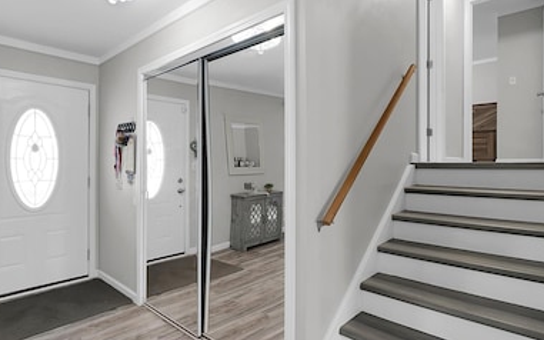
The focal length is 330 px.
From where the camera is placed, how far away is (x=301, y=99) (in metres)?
1.79

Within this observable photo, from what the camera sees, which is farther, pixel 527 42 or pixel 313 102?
pixel 527 42

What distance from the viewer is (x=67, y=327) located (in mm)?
2653

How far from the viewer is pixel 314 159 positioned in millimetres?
1829

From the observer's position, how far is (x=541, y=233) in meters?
1.93

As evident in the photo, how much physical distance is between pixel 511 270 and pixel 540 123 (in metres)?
3.36

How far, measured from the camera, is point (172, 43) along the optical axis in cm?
274

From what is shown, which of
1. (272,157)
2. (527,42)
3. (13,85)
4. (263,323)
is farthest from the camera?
(527,42)

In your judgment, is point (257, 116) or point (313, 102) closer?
point (313, 102)

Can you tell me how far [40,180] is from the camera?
3.33m

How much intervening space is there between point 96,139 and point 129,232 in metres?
1.24

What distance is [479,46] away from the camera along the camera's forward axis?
5.89m

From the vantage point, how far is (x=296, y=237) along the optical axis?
183 cm

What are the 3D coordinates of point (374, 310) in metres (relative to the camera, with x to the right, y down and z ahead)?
(0.62, 0.87, 2.12)

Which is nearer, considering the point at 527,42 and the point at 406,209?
the point at 406,209

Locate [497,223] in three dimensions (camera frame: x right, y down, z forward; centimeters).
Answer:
(139, 33, 218)

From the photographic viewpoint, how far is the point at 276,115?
2161mm

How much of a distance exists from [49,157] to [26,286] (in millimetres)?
1318

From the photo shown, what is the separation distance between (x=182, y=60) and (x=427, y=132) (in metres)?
2.29

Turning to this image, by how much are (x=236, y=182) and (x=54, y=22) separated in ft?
7.09

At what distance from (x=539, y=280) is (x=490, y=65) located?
6.08 m

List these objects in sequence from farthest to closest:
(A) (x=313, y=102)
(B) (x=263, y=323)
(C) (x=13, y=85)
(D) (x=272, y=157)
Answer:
1. (C) (x=13, y=85)
2. (B) (x=263, y=323)
3. (D) (x=272, y=157)
4. (A) (x=313, y=102)

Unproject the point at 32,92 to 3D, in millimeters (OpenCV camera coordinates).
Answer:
(-2462, -799, 3268)
